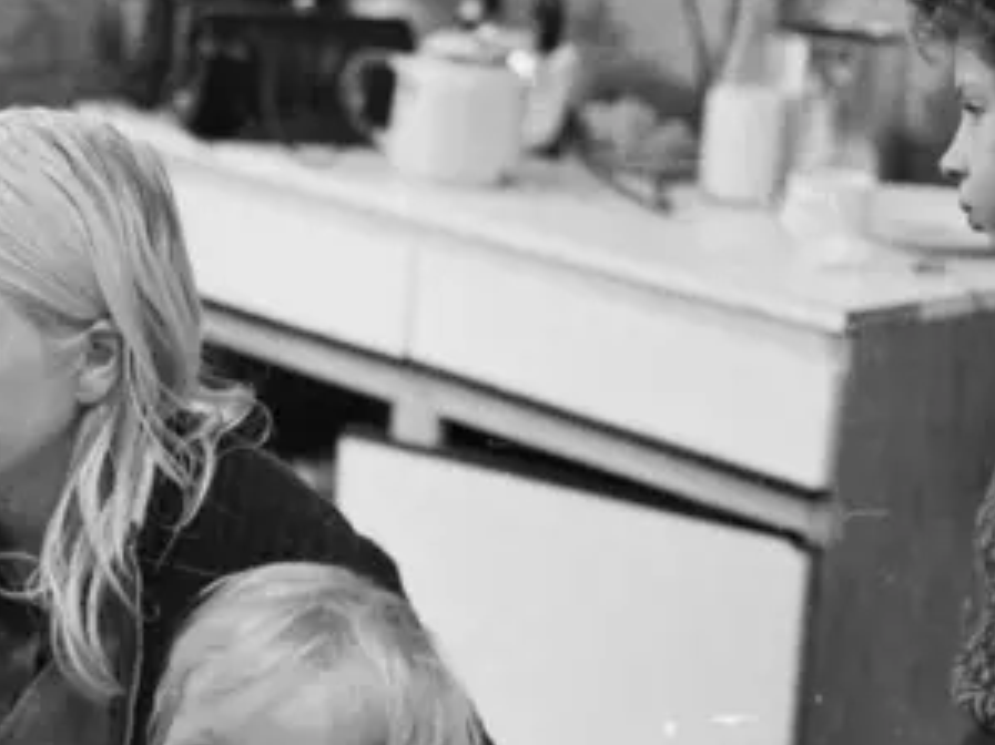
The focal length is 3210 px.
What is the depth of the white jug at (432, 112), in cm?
323.2
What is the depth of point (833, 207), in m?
3.076
